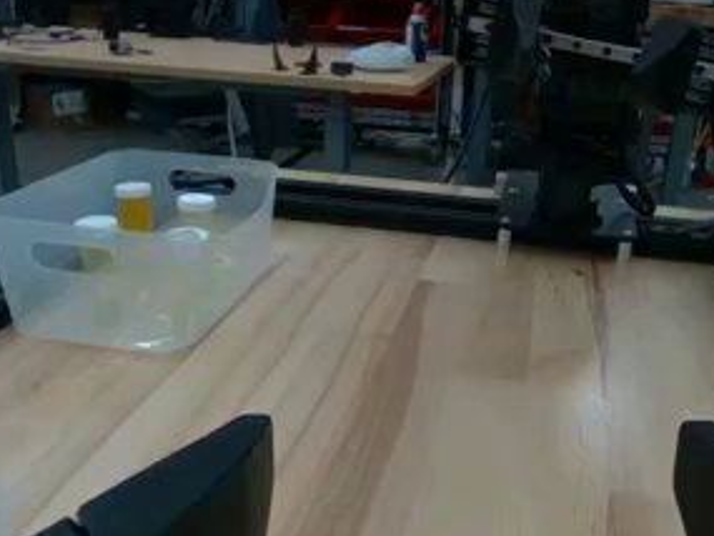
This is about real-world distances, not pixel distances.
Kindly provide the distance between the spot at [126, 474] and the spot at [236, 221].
A straight line from the spot at [126, 474] to the spot at [236, 221] would be 28.8 centimetres long.
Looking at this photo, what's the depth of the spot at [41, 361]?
The range from the camera to the spot at [41, 361] is 50.4 centimetres.
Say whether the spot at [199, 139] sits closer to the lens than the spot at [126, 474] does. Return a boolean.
False
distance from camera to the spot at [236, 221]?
Seen from the camera, the spot at [236, 221] lies at a depth of 64.2 centimetres.
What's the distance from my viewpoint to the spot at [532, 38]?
The camera sees the spot at [532, 38] at a depth of 52.7 centimetres.
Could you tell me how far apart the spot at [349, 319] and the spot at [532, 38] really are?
Measured in 3D, the distance from the spot at [349, 319] to the spot at [532, 38] is 22.3 centimetres.
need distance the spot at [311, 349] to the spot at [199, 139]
The Euclidean distance from the spot at [311, 349] to the spot at [199, 139] measures 318.3 centimetres.
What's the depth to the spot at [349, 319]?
From where the picture was taken, the spot at [349, 319] is about 57.1 centimetres away.
